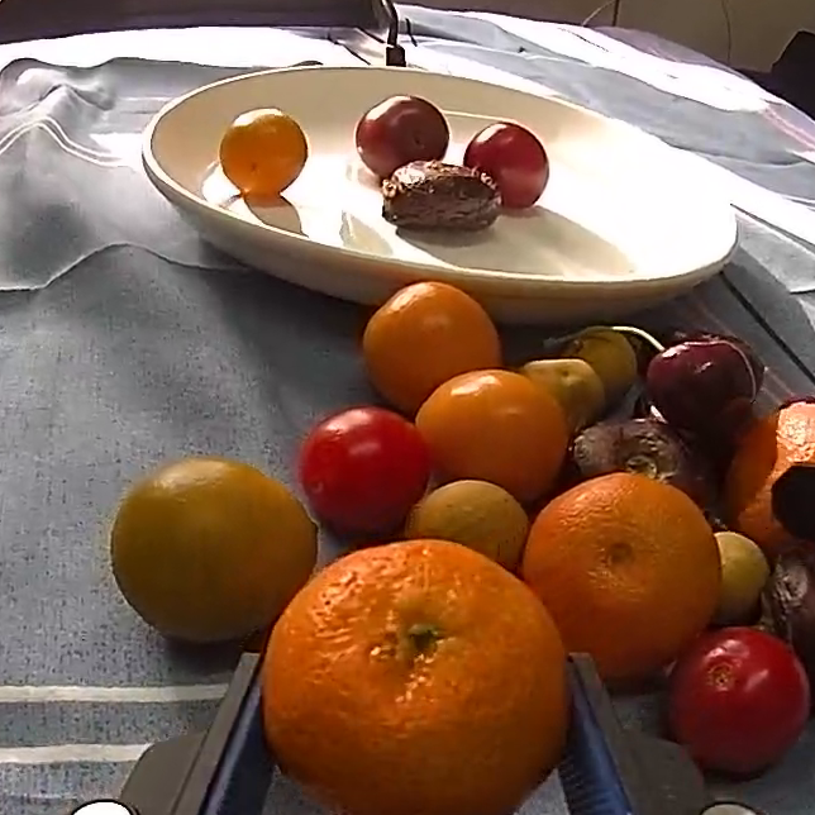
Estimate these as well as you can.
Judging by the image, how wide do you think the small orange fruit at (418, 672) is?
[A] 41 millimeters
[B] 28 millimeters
[A]
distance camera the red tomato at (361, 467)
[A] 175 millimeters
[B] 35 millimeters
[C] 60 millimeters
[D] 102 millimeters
[A]
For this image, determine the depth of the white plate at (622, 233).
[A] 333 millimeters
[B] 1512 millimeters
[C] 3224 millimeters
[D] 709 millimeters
[A]
